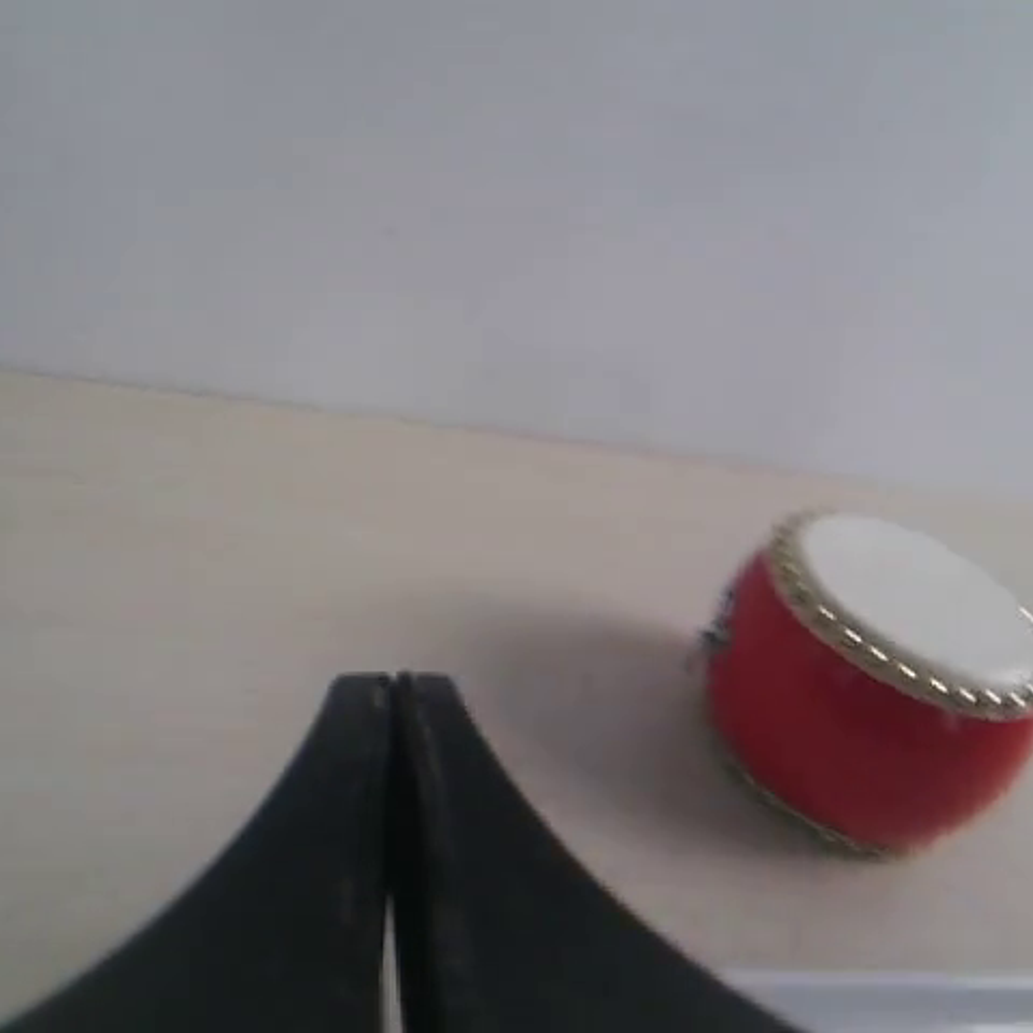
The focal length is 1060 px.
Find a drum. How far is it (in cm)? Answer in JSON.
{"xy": [870, 698], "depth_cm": 43.0}
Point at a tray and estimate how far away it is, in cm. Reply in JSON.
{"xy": [913, 1001], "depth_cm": 41.4}
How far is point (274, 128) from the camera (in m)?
0.573
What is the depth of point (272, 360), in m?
0.657
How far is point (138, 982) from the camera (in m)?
0.062
